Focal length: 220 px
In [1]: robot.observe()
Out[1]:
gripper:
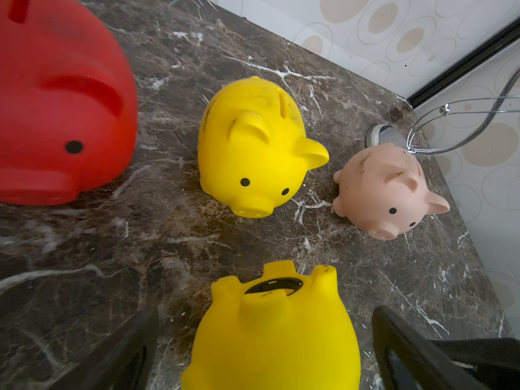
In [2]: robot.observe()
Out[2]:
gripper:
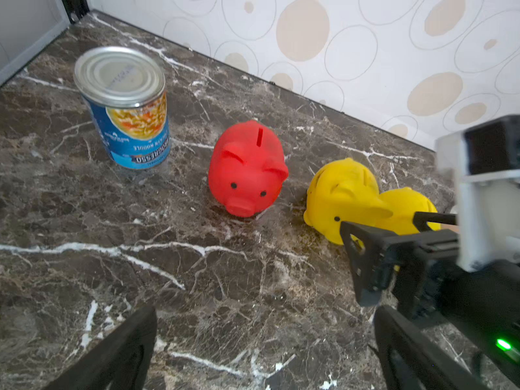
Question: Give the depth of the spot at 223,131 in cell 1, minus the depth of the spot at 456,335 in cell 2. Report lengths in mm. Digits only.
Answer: -187

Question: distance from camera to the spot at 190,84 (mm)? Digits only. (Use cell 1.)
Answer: 267

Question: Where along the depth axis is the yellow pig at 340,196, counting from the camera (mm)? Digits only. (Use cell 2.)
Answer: 278

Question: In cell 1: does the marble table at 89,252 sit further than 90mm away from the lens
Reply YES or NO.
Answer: YES

